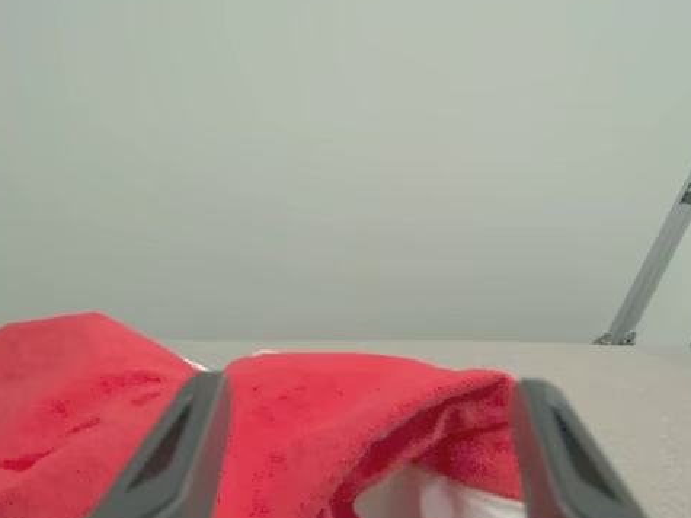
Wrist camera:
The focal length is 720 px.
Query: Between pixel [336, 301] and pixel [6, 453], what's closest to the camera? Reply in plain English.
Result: In the depth comparison of pixel [336, 301] and pixel [6, 453], the closer one is pixel [6, 453].
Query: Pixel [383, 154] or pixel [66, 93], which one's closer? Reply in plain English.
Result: Between pixel [66, 93] and pixel [383, 154], the one closer to the camera is pixel [66, 93].
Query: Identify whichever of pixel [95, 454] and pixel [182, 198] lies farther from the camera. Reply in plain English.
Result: Ranking pixel [95, 454] and pixel [182, 198] by depth, the farther comes out as pixel [182, 198].
